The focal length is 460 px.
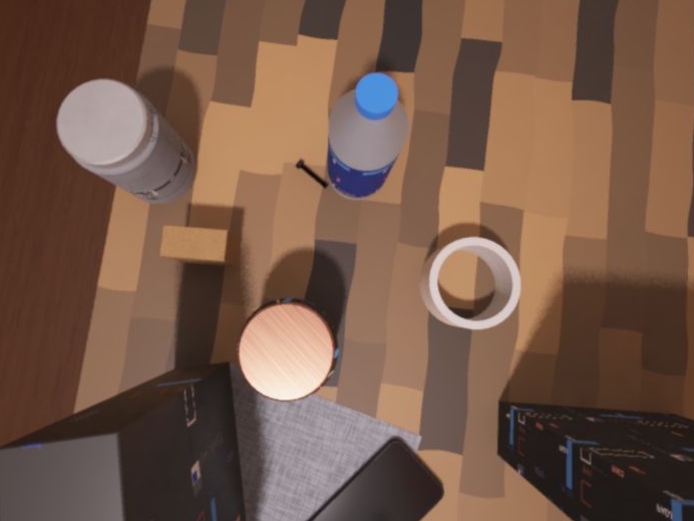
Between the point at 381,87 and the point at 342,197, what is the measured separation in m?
0.203

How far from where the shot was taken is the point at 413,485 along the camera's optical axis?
48.9 cm

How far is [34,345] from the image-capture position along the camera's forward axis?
112.4cm

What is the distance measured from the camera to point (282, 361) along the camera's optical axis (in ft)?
1.234

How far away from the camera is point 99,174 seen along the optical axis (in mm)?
387

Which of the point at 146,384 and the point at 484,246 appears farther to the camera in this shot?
the point at 484,246

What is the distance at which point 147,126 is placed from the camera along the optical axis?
1.233 ft

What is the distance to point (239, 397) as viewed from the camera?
495mm

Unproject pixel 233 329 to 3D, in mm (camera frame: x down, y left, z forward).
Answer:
(75, 124, 502)

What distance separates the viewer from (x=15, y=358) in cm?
111.9

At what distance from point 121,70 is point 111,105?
996 mm

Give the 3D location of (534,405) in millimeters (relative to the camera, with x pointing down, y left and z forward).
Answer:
(152, -197, 503)

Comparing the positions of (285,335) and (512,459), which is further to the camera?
(512,459)

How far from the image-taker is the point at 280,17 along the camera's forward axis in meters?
0.537

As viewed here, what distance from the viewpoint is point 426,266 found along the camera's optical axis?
49.9cm

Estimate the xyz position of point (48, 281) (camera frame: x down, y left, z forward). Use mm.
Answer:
(53, 752, 1139)

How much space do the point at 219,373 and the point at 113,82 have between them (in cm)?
27.6

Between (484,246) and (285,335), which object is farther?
(484,246)

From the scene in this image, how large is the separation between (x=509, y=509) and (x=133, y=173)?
501mm

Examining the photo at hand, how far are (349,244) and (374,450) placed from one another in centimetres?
22.0

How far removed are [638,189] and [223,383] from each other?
50.4 cm
